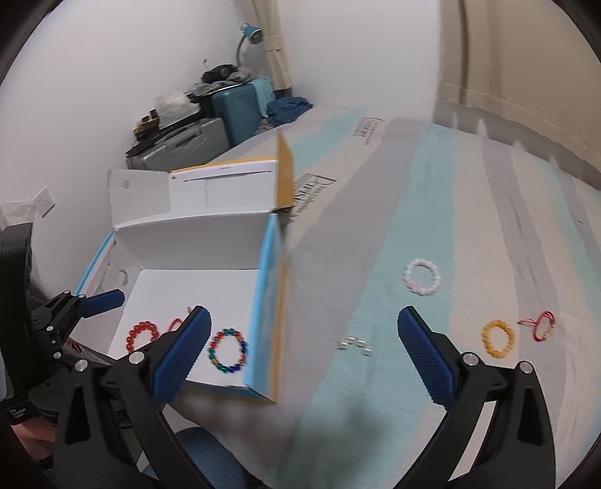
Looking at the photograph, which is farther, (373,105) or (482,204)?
(373,105)

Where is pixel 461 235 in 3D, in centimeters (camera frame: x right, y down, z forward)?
(33.6, -2.1, 42.2)

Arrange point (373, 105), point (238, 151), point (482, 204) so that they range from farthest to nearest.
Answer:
point (373, 105)
point (238, 151)
point (482, 204)

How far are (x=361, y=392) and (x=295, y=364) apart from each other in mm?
94

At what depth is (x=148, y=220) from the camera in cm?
33.3

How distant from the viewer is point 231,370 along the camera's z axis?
27.1 cm

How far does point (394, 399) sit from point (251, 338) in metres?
0.196

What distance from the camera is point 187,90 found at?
0.876 m

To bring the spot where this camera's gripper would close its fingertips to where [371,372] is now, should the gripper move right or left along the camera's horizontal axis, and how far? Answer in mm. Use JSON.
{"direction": "right", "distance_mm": 82}

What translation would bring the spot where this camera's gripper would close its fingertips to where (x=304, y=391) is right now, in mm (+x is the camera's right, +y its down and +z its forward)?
(-5, 147, 122)

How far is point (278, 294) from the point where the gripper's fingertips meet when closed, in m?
0.196

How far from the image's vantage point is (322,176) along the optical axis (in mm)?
640

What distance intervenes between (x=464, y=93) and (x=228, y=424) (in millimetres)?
1266

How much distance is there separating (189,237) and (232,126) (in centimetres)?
83.3

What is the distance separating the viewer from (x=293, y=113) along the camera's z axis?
3.524 ft

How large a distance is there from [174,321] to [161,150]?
0.708 meters

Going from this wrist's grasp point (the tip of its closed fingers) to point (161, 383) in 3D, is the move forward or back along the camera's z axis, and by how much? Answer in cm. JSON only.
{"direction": "back", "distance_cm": 7.2}

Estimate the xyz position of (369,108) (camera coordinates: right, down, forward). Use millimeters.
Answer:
(331, -723, 1038)

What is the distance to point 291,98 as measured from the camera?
109.4cm

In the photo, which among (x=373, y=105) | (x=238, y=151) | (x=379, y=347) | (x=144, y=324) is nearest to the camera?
(x=379, y=347)

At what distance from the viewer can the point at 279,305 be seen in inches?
12.46

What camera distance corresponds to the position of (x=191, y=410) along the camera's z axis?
23.1 centimetres

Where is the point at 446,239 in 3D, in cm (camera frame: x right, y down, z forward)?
(28.9, -1.1, 41.8)

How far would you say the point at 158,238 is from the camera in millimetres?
356

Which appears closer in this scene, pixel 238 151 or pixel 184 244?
pixel 184 244

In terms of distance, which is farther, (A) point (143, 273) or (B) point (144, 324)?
(A) point (143, 273)

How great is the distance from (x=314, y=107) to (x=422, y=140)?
63.2 centimetres
